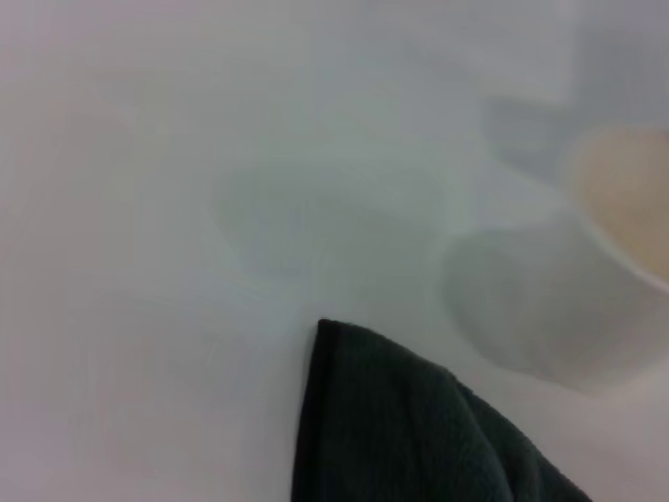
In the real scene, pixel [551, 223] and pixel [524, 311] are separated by 53 mm, point to point.
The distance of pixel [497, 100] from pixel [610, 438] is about 182 mm.
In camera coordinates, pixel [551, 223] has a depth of 295 mm.
